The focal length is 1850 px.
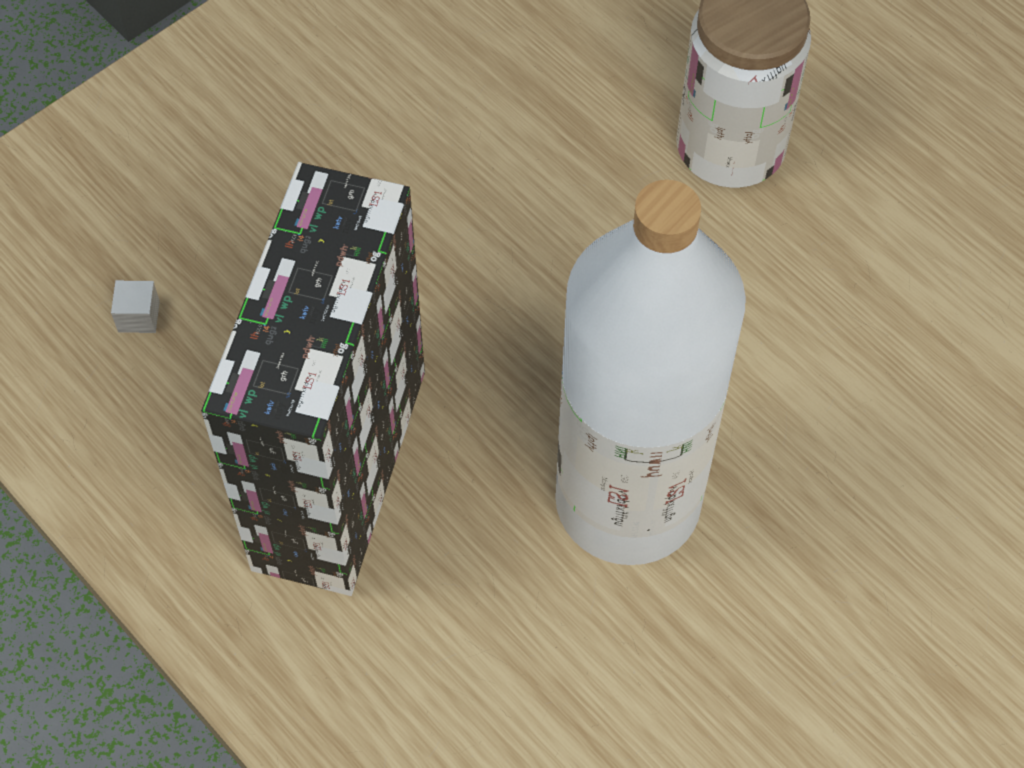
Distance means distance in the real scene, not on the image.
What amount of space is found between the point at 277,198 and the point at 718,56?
0.31 m

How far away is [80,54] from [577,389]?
1.61 metres

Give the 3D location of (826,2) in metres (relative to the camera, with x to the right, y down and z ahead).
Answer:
(0.221, -0.268, 1.295)

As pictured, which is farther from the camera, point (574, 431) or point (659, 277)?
point (574, 431)

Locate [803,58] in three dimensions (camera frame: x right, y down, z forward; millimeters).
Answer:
(177, -198, 1123)

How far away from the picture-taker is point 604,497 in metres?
1.02

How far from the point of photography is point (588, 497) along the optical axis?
3.382ft

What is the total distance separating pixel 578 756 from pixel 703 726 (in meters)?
0.07

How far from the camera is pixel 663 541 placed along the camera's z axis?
1.07m

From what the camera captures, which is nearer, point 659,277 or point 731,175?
point 659,277

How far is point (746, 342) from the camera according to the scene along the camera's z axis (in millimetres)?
1163

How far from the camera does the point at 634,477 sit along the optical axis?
98.7 cm

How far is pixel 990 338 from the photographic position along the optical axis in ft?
3.82

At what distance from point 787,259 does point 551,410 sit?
18.9 cm

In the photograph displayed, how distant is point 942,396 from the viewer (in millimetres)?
1145

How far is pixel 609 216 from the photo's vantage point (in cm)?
120.9

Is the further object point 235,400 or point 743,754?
point 743,754
